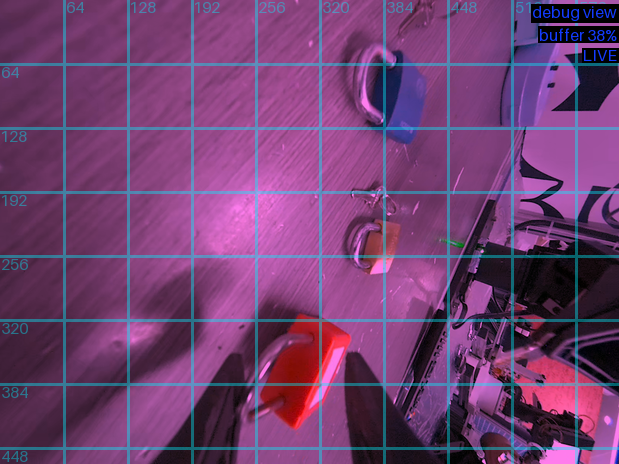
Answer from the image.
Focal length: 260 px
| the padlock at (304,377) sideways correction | 0.2 inches to the right |
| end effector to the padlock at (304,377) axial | 0.5 inches |
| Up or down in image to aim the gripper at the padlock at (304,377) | down |
